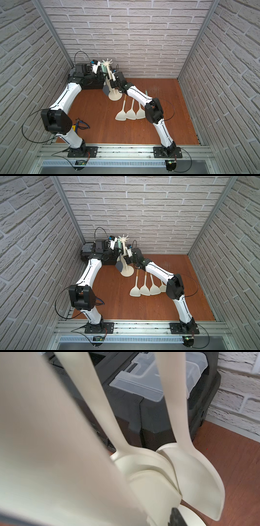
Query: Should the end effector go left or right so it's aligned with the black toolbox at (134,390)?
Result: Left
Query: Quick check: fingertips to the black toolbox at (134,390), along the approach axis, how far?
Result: 14.2 centimeters
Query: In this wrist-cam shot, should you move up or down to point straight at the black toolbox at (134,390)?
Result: Up
